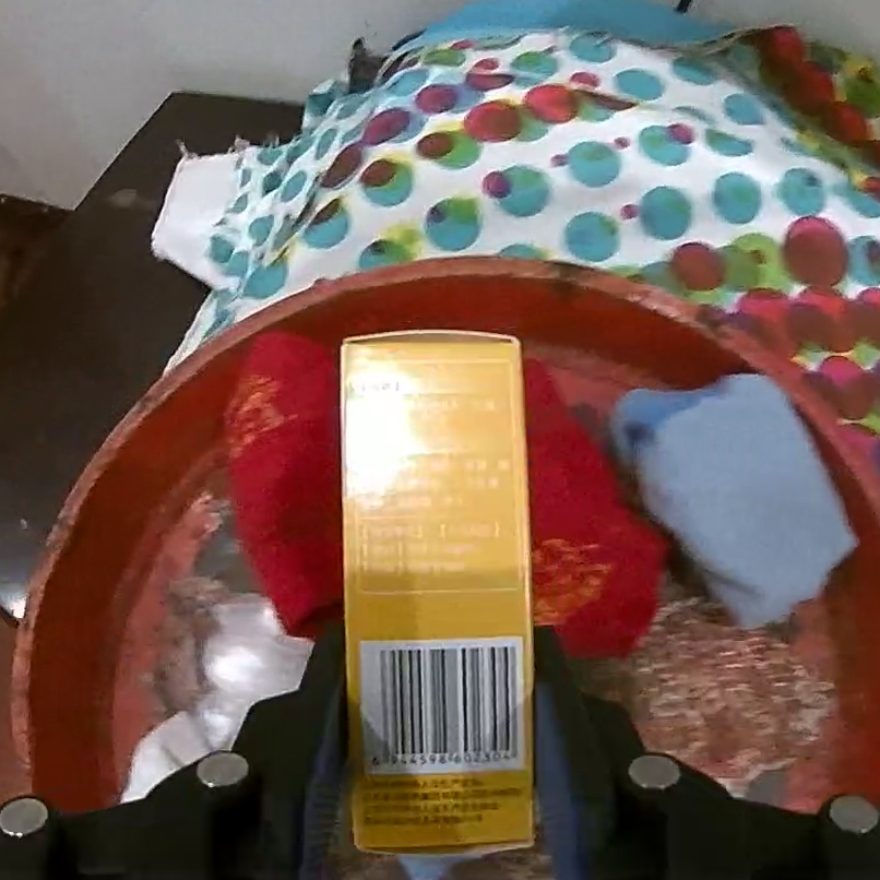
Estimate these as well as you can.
the depth move for the red cloth seen at (x=595, y=555) to reach the yellow box seen at (x=437, y=510), relative to the camera, is closer
For the light blue cloth seen at (x=728, y=465) to be centred across the width of the image, it must move to the left.
Horizontal move in the image needed to bring the yellow box seen at (x=437, y=510) to the red cloth seen at (x=595, y=555): right.
